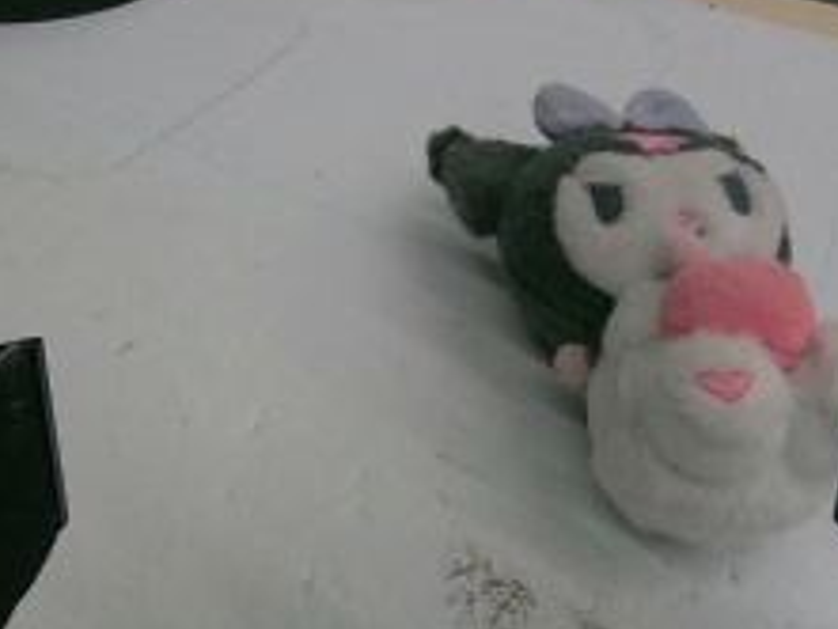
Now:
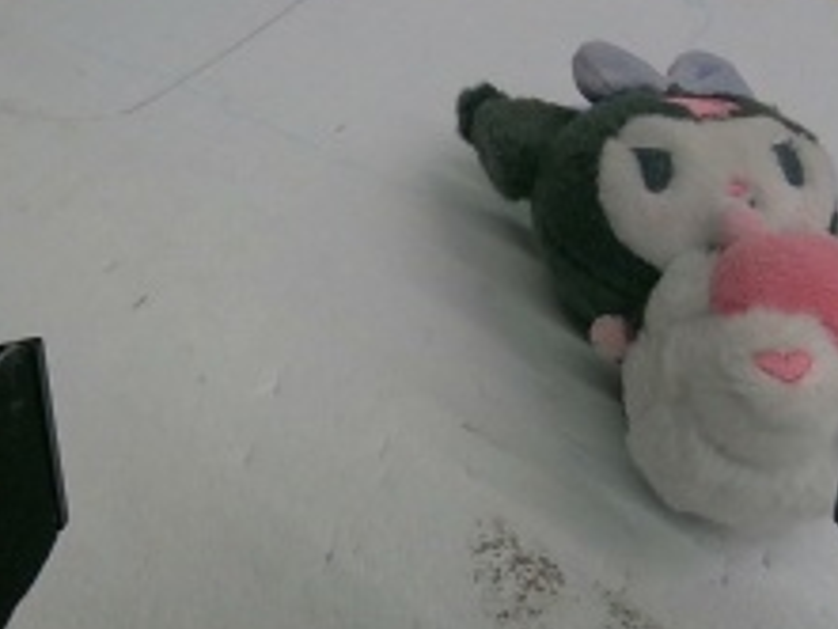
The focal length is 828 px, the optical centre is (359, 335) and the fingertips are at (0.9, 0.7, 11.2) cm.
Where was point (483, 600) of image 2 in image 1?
[457, 623]
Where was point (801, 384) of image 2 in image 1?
[743, 402]
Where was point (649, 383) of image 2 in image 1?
[608, 407]
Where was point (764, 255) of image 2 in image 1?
[707, 281]
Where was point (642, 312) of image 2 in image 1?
[600, 339]
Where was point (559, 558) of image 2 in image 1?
[531, 581]
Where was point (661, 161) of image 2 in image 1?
[613, 195]
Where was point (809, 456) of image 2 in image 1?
[758, 471]
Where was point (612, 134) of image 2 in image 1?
[566, 171]
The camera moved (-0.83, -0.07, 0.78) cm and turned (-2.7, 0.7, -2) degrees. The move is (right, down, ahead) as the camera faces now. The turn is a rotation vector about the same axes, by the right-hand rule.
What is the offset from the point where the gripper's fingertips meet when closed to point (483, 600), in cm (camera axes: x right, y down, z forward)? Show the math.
Same point in image 1: (457, 623)
Lens distortion: small
With the camera's turn undone = (457, 623) rotated by (2.7, -0.7, 2) degrees = (436, 583)
Parallax in x = 436 - 483 = -47 px
Pixels from centre = 436 - 359 = 77 px
Depth = (focal length × move right - pixels from centre × move ahead) / parallax = (828 × (-0.83) - 77 × 0.78) / (-47) = (-687.24 - 60.06) / (-47) = -747.3 / (-47) = 15.9 cm
Right of the camera = (x - centre x) × depth / focal length = (483 - 359) × 15.9 / 828 = 2.4 cm
Down from the camera = (y - centre y) × depth / focal length = (600 - 335) × 15.9 / 828 = 5.1 cm
Offset = (right, down, depth) - fingertips = (2.4, 5.1, 15.9) - (0.9, 0.7, 11.2) = (1.5, 4.4, 4.7) cm
Would the fingertips close on that exact spot? no
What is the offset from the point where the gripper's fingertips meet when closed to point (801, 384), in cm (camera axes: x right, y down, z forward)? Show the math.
Same point in image 1: (743, 402)
Lens distortion: small
With the camera's turn undone = (743, 402) rotated by (2.7, -0.7, 2) degrees = (728, 376)
Parallax in x = 728 - 801 = -73 px
Pixels from centre = 728 - 359 = 369 px
Depth = (focal length × move right - pixels from centre × move ahead) / parallax = (828 × (-0.83) - 369 × 0.78) / (-73) = (-687.24 - 287.82) / (-73) = -975.06 / (-73) = 13.4 cm
Right of the camera = (x - centre x) × depth / focal length = (801 - 359) × 13.4 / 828 = 7.2 cm
Down from the camera = (y - centre y) × depth / focal length = (384 - 335) × 13.4 / 828 = 0.8 cm
Offset = (right, down, depth) - fingertips = (7.2, 0.8, 13.4) - (0.9, 0.7, 11.2) = (6.3, 0.1, 2.2) cm
Would the fingertips close on that exact spot? no
